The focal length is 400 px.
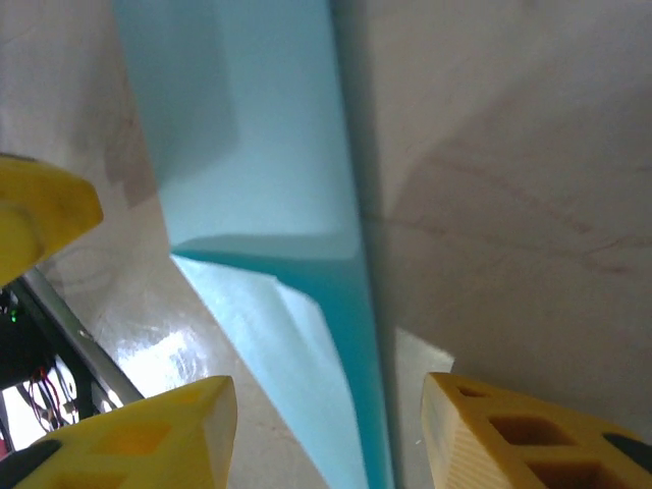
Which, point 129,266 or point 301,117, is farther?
point 129,266

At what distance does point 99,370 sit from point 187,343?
135 mm

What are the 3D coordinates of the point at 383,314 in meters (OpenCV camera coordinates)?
(0.016, 0.018, 0.106)

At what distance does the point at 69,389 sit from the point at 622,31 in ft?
1.192

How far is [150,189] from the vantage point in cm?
17.3

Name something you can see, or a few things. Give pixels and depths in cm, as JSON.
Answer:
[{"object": "paper", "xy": [255, 153], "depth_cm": 12.5}]

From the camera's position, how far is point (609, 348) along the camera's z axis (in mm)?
74

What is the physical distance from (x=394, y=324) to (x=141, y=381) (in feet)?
0.595

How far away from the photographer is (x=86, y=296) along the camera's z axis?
25.7cm

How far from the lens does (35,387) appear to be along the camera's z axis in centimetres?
34.7

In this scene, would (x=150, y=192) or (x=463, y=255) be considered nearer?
(x=463, y=255)

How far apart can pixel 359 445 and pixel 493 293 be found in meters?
0.064

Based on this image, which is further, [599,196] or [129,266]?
[129,266]

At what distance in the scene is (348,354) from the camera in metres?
0.114

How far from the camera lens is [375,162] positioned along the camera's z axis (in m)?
0.098

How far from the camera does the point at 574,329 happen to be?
77 millimetres

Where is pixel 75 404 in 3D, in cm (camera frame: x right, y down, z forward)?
(-18.4, 11.9, 29.7)

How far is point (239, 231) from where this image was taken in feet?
0.451
